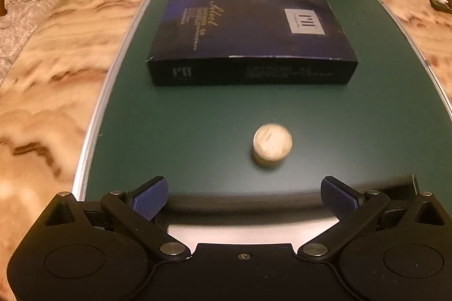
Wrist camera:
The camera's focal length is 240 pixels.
grip width for the pale lid (millimeters): 42
line length the pale lid near (272, 146) to the dark blue book-shaped box near (254, 42) (millimeters): 142
front-most of the green table mat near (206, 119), the pale lid: pale lid
